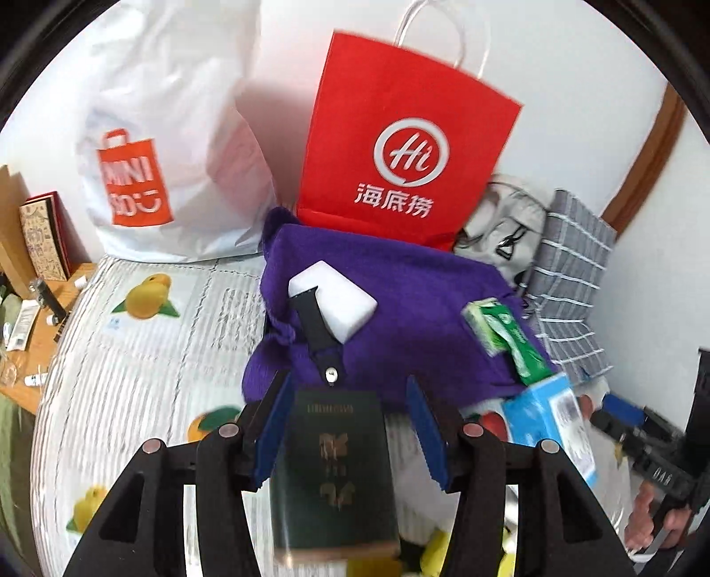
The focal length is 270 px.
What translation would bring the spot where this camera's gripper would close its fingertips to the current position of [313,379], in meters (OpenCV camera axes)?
(-0.033, 0.029, 0.109)

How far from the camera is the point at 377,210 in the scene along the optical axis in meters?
0.32

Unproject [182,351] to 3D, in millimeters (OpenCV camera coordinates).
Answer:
(-161, 41, 223)

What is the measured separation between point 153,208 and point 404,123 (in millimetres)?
263

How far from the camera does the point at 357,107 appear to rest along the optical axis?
0.22 metres

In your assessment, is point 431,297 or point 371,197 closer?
point 371,197

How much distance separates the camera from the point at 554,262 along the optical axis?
31.2 centimetres

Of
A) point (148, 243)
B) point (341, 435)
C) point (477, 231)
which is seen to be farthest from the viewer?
point (477, 231)

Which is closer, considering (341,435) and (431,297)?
(341,435)

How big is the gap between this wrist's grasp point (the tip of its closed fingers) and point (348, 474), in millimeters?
69

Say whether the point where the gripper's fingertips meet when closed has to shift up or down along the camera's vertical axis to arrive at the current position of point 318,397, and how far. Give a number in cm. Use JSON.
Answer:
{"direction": "down", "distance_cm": 2.4}

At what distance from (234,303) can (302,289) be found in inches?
3.06

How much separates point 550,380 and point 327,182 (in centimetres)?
34.3

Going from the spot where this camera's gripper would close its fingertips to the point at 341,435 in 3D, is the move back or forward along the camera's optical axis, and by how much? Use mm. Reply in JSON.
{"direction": "forward", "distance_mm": 31}

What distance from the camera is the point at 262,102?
0.918 feet

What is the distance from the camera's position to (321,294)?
265 mm

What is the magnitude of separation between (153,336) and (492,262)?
0.46 m

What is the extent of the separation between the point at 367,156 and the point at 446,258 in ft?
0.60

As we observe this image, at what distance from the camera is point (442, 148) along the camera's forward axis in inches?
10.10

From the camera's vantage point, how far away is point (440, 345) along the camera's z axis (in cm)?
30.4

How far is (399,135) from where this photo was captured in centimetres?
24.5

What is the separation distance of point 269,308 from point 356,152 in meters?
0.19

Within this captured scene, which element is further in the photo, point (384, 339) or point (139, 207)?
point (384, 339)

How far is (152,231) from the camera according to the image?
0.21m

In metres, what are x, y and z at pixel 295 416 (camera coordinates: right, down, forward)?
(-0.035, 0.069, 0.162)

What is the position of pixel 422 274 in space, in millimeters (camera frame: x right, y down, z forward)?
(100, -48, 372)

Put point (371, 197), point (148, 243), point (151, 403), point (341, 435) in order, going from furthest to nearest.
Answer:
point (371, 197)
point (148, 243)
point (151, 403)
point (341, 435)
